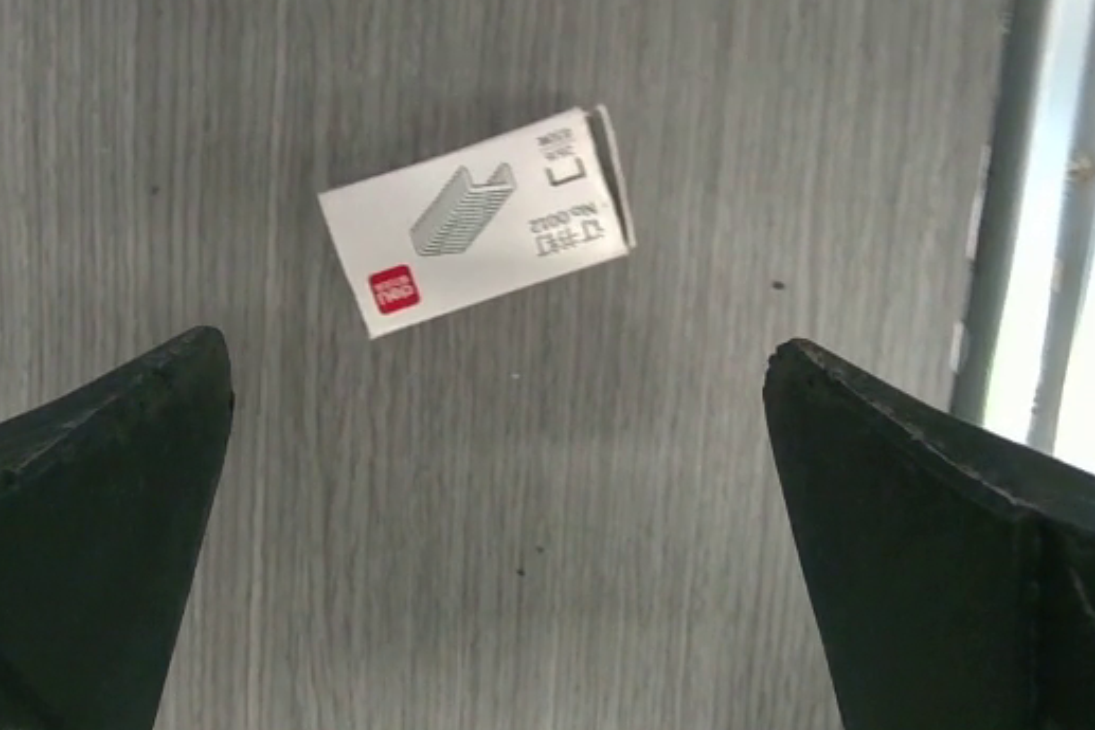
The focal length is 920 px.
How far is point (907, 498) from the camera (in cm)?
9.8
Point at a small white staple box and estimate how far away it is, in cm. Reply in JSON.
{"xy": [483, 221], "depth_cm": 17.8}
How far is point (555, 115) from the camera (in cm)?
19.2
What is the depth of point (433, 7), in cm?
18.8
